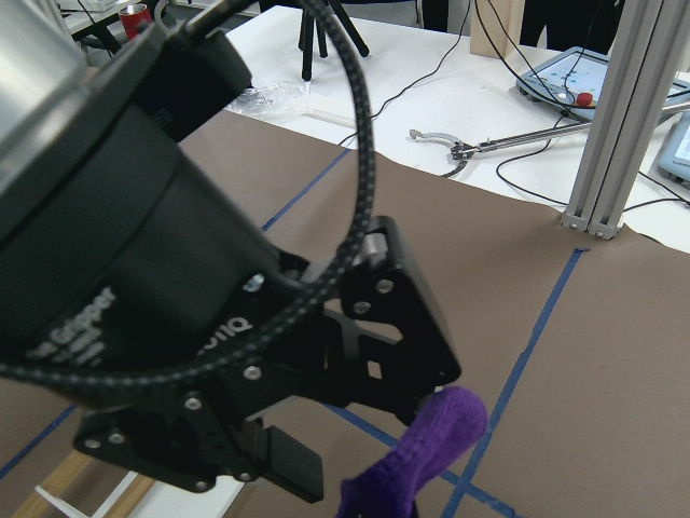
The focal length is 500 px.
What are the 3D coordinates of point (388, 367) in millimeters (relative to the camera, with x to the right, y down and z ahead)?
(16, 42, 192)

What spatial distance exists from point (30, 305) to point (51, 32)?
70 millimetres

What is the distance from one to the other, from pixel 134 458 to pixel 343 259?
0.116m

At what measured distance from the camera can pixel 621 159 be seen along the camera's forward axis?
56.8 centimetres

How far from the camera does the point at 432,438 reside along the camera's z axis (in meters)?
0.172

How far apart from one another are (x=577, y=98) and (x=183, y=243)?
3.511 ft

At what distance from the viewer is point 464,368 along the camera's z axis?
1.799 feet

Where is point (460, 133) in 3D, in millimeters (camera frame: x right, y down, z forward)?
(239, -259, 1040)

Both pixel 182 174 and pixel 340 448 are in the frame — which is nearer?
pixel 182 174

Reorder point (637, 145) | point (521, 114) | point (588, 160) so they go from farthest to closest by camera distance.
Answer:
point (521, 114)
point (588, 160)
point (637, 145)

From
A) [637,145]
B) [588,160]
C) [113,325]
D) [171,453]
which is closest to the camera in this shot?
[113,325]

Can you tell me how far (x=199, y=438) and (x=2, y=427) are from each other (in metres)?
0.509

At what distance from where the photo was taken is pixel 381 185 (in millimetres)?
784

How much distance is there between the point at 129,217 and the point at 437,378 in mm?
124

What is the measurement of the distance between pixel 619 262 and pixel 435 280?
0.757 ft

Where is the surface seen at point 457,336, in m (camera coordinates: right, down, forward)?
(0.129, 0.091, 0.578)

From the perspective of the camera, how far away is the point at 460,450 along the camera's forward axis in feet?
0.598

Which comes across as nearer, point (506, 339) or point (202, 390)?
point (202, 390)

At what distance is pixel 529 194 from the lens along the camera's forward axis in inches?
35.06

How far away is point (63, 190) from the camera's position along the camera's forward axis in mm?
123

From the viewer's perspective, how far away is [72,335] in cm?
13.2

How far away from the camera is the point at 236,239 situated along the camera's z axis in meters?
0.159

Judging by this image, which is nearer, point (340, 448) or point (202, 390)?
point (202, 390)
